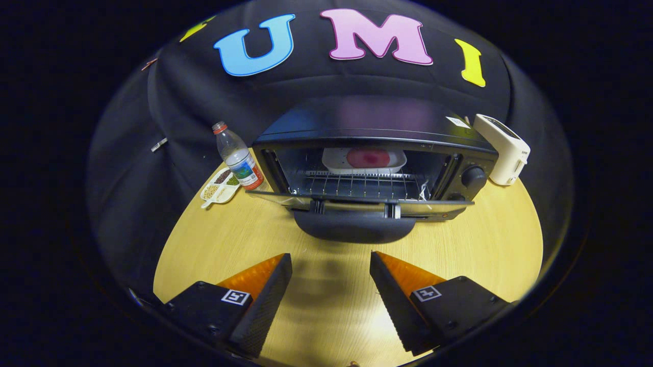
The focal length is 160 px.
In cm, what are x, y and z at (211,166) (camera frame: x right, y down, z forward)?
(-69.7, -13.3, 76.1)

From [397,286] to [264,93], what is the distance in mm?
745

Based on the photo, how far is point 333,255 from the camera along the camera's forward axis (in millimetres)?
245

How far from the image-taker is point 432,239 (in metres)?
0.234

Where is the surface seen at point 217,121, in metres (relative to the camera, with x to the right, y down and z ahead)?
(-0.571, -0.373, 0.611)

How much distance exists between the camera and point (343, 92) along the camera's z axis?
0.521 meters

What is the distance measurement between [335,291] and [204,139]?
0.963 meters

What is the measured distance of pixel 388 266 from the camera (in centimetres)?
11.1

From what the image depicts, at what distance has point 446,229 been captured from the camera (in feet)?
0.794

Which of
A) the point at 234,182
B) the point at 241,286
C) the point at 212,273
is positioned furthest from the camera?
the point at 234,182

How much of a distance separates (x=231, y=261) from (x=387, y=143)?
0.362 meters

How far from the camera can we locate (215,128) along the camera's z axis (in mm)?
273

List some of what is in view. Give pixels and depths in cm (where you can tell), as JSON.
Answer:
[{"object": "pale tray", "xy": [395, 165]}, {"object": "wire rack", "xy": [357, 184]}, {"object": "oven door", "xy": [357, 224]}, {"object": "white appliance", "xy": [502, 148]}, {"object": "small divided dish", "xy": [219, 190], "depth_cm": 43.0}, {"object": "toaster oven", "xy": [372, 153]}]

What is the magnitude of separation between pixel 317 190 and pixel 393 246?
184 millimetres

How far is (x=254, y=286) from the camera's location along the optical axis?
8.0 centimetres

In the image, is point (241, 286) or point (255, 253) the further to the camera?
point (255, 253)

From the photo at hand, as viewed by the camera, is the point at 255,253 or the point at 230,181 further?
the point at 230,181

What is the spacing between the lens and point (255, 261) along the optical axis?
252mm
